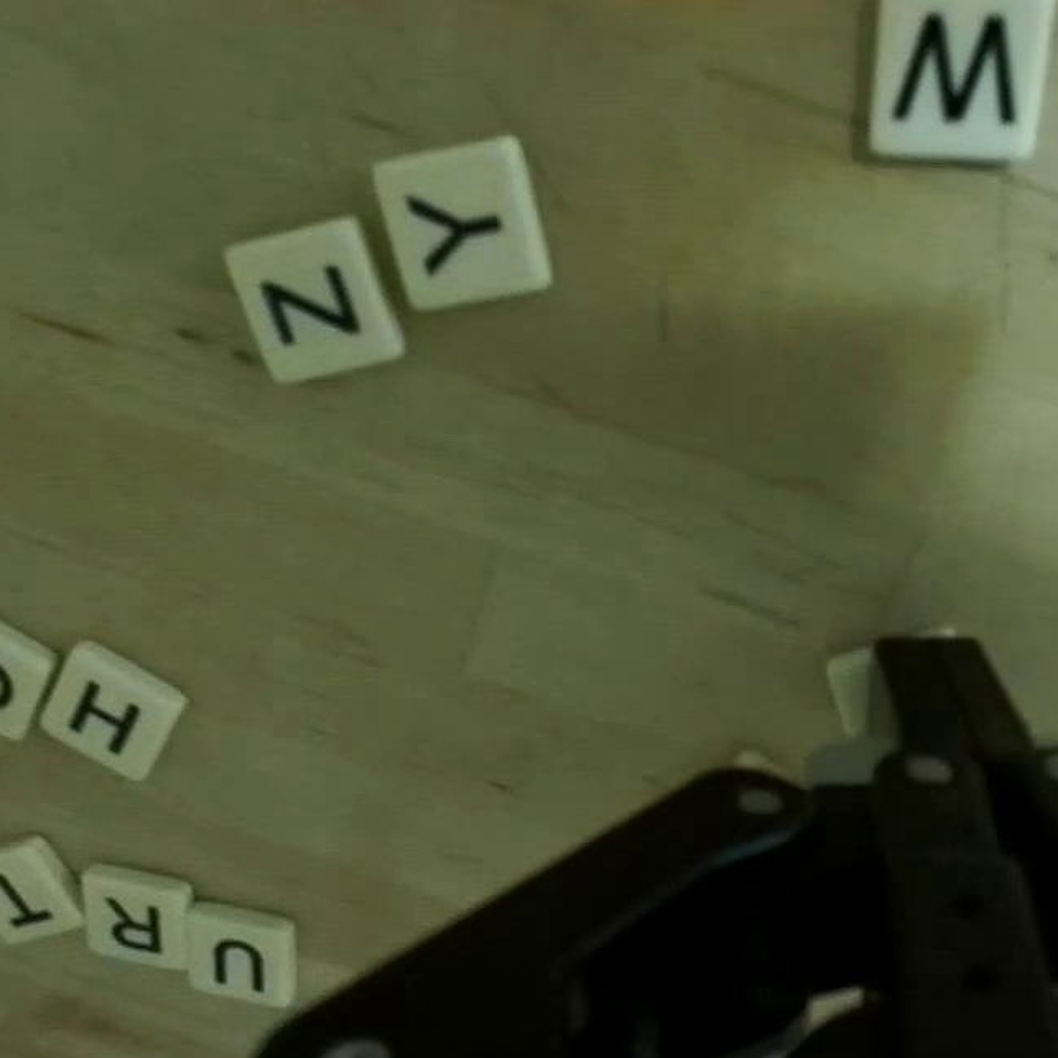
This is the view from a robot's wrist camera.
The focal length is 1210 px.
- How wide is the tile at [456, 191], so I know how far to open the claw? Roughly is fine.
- 2 centimeters
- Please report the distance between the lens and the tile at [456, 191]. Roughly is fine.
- 15 centimeters
